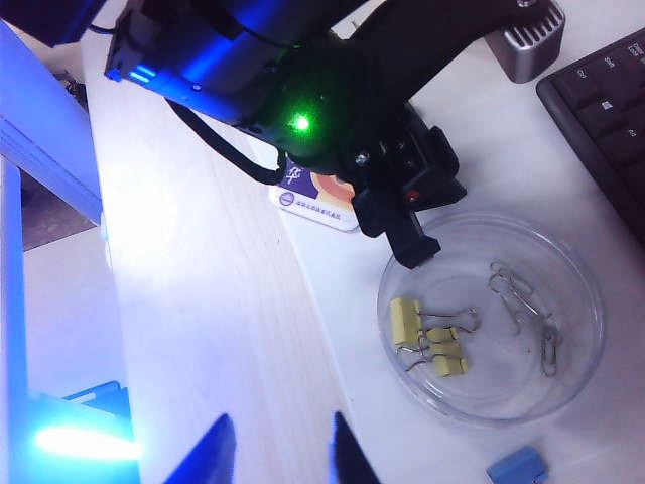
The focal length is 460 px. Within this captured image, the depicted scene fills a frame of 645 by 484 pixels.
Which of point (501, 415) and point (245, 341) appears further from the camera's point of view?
point (245, 341)

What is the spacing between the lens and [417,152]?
206 mm

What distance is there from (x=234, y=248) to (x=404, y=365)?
177mm

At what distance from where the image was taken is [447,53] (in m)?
0.183

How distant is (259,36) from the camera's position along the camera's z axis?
148 millimetres

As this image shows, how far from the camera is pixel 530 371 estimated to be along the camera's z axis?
252 mm

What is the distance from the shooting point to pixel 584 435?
237 millimetres

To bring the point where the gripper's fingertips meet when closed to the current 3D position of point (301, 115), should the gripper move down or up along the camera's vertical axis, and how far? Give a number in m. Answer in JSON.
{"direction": "up", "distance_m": 0.090}

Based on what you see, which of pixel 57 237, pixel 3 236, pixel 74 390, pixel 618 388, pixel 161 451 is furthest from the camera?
pixel 57 237

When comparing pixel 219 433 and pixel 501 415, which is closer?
pixel 219 433

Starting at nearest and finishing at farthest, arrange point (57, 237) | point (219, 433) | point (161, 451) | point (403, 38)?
point (219, 433) < point (403, 38) < point (161, 451) < point (57, 237)

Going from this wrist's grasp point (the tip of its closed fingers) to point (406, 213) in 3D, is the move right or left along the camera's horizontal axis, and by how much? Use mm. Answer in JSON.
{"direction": "right", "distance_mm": 44}

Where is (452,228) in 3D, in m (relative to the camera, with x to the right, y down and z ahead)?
(0.079, -0.008, 0.293)

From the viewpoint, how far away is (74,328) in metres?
1.120

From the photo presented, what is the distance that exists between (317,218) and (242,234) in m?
0.097

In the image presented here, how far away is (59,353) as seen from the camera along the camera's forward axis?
109.8cm

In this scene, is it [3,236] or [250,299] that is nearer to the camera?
[250,299]

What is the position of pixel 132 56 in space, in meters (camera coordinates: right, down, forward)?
(-0.068, -0.063, 0.159)

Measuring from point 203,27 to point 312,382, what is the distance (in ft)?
0.812

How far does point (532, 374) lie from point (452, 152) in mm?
132

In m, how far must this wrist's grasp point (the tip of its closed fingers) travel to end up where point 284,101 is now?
0.133

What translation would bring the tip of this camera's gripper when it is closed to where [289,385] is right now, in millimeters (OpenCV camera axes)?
(-18, 66, 230)

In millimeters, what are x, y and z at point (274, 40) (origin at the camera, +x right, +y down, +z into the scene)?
(-18, -66, 153)

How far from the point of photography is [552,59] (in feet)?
0.626

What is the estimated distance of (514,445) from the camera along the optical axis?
0.786 ft

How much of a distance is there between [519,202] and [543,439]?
13.9 centimetres

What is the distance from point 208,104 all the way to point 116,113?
320 mm
